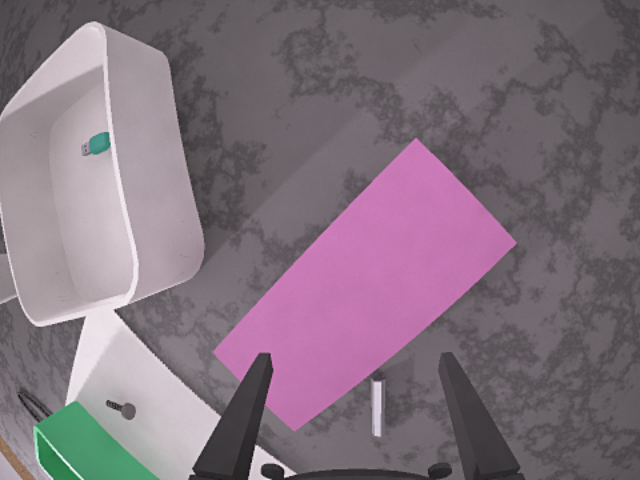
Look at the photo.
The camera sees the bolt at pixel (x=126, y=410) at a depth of 24.3 cm.
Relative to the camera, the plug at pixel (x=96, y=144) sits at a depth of 21.1 cm.
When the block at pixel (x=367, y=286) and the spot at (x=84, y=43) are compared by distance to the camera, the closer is the block at pixel (x=367, y=286).
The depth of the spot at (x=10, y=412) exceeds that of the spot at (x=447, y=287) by 24.2 cm.
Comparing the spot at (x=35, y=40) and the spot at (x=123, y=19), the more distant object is the spot at (x=35, y=40).
